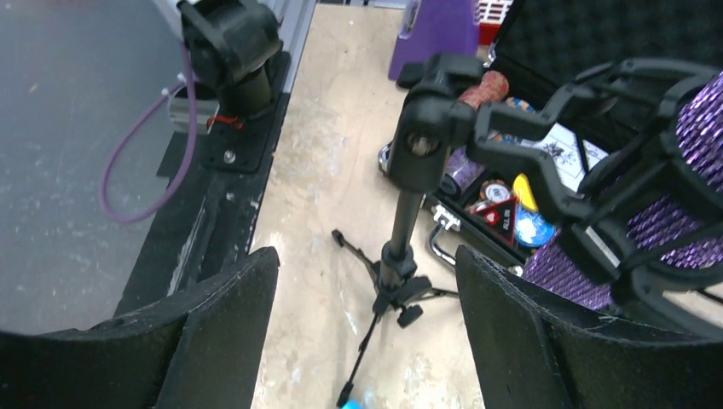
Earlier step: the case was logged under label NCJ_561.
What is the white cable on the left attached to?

The cable on the left is purple, not white, and it runs to the black device mounted there.

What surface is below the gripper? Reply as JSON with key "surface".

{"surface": "light-coloured tabletop"}

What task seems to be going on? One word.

Reaching

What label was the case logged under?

The case was logged under label NCJ_561.

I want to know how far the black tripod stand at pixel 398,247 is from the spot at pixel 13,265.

Approx. 420 mm.

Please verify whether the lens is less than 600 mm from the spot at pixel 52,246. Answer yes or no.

Yes.

